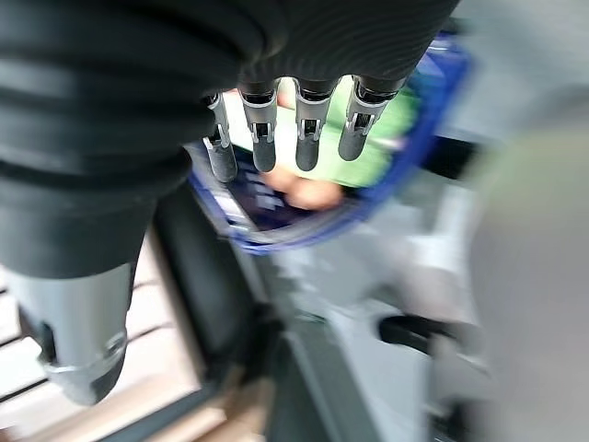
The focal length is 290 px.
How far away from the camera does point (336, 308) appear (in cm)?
79.1

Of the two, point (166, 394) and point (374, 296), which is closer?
point (166, 394)

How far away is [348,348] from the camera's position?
0.797 meters

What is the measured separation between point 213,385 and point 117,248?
0.380 meters

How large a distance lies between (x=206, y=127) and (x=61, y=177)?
0.029 meters

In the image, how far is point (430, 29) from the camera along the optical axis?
0.075 m

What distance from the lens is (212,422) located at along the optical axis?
15.40 inches

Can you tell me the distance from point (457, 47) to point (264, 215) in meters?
0.293

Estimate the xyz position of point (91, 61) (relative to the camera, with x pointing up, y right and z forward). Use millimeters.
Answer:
(24, -26, 41)

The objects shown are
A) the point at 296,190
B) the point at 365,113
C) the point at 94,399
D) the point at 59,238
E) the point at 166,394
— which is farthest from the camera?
the point at 296,190

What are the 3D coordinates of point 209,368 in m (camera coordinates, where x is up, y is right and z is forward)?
(-0.176, -0.091, 0.386)

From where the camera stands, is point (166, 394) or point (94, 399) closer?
point (94, 399)

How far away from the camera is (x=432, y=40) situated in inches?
3.23

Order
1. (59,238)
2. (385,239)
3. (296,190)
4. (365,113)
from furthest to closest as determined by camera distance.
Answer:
(385,239) > (296,190) > (365,113) > (59,238)

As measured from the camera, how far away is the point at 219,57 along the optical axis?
0.056 m

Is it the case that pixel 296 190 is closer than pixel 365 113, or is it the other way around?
pixel 365 113

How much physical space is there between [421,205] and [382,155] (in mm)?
333

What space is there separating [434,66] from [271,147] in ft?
0.776

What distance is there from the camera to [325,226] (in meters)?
0.402

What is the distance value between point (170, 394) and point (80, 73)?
0.403m

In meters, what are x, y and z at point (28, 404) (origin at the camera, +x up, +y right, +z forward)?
(-0.256, -0.376, 0.441)

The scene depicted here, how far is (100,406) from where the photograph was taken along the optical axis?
0.439m

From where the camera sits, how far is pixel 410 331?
0.640m
